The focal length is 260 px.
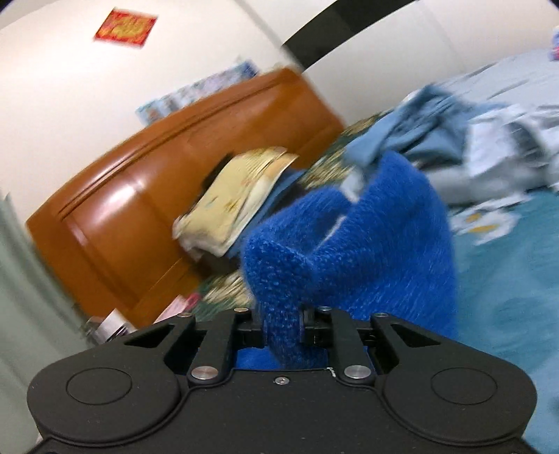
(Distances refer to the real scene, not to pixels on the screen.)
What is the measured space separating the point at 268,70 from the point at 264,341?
1867 millimetres

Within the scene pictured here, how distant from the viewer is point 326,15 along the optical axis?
4.329 feet

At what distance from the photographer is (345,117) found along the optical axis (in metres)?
1.73

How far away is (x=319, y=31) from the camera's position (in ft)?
4.73

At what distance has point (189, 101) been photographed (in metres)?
1.17

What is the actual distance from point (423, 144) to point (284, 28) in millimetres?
1849

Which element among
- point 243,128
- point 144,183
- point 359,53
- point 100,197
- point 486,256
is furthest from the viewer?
point 359,53

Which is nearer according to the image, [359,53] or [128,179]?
[128,179]

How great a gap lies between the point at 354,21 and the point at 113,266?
1.91m

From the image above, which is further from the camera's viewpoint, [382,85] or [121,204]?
[382,85]

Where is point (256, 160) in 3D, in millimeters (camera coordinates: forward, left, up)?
(854, 92, 245)

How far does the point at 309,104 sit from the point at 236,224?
42.55 inches

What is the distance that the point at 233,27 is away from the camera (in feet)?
4.74

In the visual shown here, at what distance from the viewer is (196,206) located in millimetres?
840

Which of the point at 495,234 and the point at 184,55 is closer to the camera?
the point at 495,234

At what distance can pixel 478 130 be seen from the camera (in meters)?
0.36

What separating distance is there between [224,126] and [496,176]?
3.483 feet

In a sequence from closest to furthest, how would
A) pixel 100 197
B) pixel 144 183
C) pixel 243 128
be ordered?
pixel 100 197
pixel 144 183
pixel 243 128

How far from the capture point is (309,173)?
1216 millimetres

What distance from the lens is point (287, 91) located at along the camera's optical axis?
1.39 metres

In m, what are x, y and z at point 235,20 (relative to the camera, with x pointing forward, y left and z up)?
(1.463, 0.369, 1.620)

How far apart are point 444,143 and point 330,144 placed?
1173 mm

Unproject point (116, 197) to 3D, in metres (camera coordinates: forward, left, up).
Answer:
(0.766, 0.579, 0.123)
